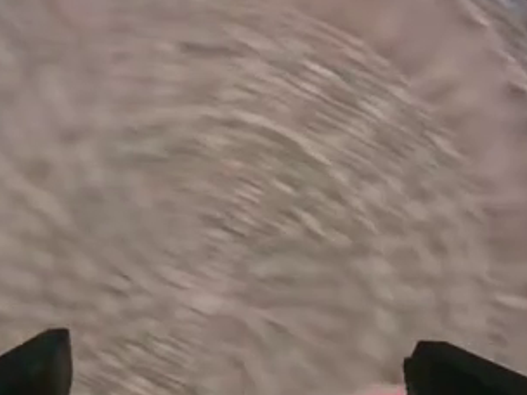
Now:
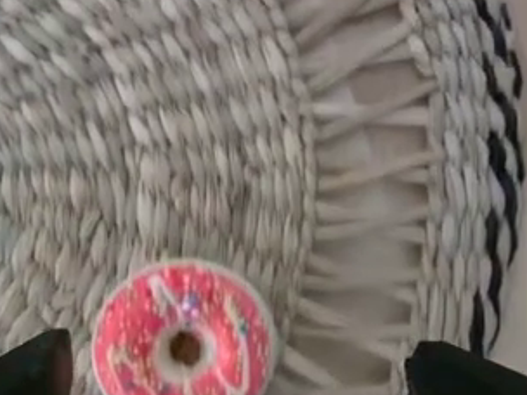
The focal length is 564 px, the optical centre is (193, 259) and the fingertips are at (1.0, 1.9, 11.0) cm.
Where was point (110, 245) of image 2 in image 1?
[355, 367]
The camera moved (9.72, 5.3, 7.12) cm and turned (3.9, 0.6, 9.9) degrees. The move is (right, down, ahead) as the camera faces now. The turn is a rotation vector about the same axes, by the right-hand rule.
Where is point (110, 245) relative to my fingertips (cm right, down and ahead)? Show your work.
In image 1: (355, 367)
Lens distortion: small
Without the rotation = (355, 367) rotated by (-3.9, -0.6, -9.9) degrees = (370, 377)
Disparity in x = 370 - 110 = 260 px
Pixels from centre = 370 - 193 = 177 px
Depth = (focal length · move right - pixels from centre · move ahead) / disparity = (564 · 9.72 - 177 · 7.12) / 260 = (5482.08 - 1260.24) / 260 = 4221.84 / 260 = 16.2 cm
Right of the camera = (x - centre x) · depth / focal length = (110 - 193) · 16.2 / 564 = -2.4 cm
Down from the camera = (y - centre y) · depth / focal length = (245 - 259) · 16.2 / 564 = -0.4 cm
From the fingertips = (right, down, depth) - fingertips = (-2.4, -0.4, 16.2) - (1.0, 1.9, 11.0) = (-3.4, -2.3, 5.2) cm
Between the fingers? no
